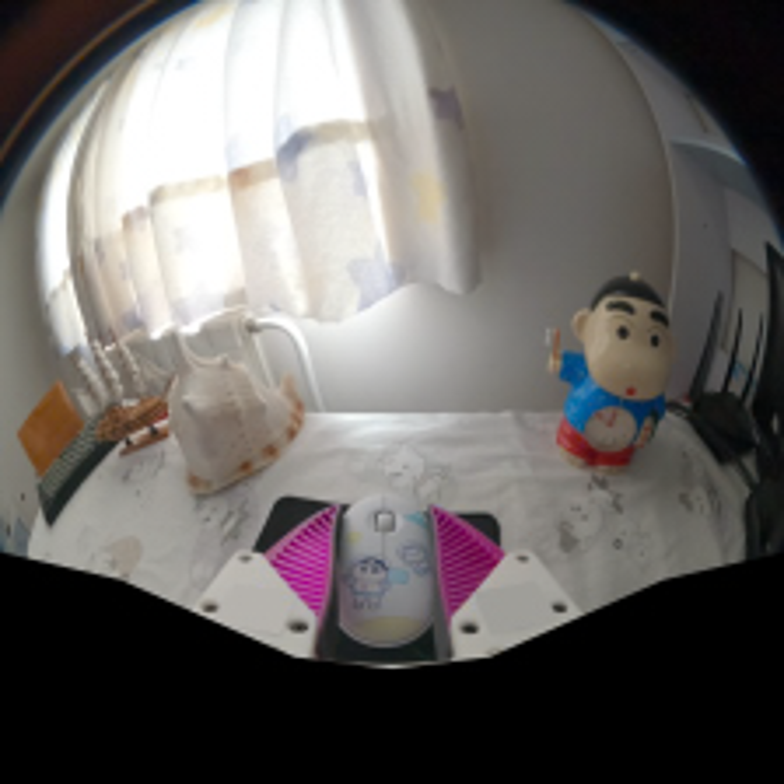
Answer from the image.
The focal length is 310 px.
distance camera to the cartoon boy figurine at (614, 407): 0.261 m
